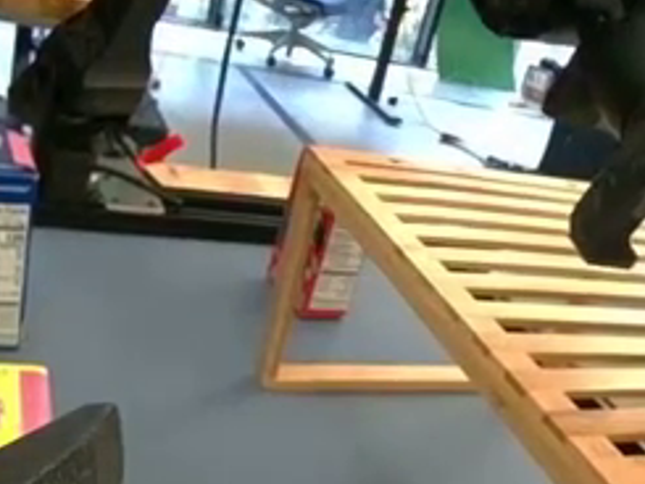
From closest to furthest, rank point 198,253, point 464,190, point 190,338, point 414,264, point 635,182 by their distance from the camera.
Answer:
point 635,182 → point 414,264 → point 464,190 → point 190,338 → point 198,253

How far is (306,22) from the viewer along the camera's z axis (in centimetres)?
458.2

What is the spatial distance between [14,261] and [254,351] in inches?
7.06

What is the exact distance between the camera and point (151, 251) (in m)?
0.728

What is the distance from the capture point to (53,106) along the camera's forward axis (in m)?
0.689

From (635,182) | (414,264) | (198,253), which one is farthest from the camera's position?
(198,253)

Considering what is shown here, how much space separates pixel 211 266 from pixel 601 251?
0.464m

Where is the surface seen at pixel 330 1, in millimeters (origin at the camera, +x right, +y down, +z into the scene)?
(47, -1250, 4574)

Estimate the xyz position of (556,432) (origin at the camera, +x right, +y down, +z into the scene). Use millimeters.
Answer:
(82, 67, 296)

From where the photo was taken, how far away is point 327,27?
470.6 cm

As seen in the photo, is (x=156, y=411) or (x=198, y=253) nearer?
(x=156, y=411)

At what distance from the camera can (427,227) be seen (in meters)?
0.444

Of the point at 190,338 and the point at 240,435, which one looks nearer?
the point at 240,435

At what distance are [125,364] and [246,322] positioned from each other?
115 mm

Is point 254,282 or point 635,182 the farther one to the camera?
point 254,282

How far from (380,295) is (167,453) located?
0.307 meters

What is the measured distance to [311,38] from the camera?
466.9 cm

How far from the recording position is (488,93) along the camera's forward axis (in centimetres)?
498.2

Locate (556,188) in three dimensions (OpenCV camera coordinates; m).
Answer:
(0.157, -0.036, 0.575)

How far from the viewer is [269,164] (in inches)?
125.76

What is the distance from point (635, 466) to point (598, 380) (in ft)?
0.176

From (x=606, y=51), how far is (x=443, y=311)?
0.449ft

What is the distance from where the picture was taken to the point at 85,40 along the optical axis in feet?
2.191
